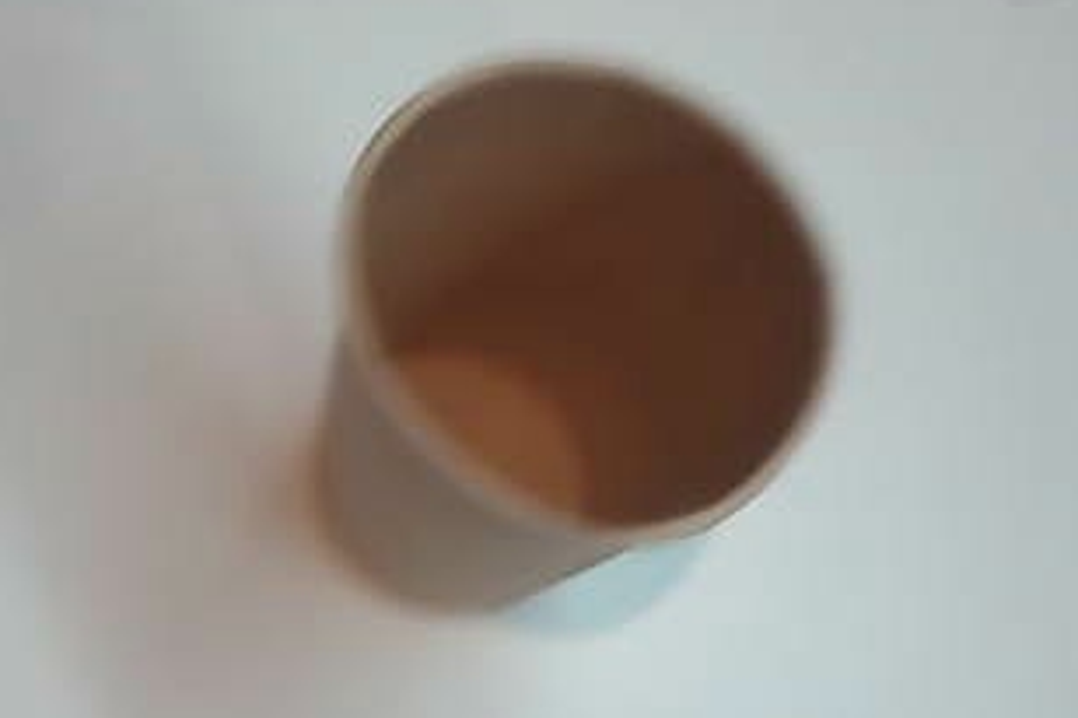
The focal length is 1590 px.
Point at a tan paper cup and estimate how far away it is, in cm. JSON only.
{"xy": [572, 334], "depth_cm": 29.8}
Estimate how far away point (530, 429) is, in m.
0.309
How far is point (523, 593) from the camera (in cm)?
28.6
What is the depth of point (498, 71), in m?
0.233
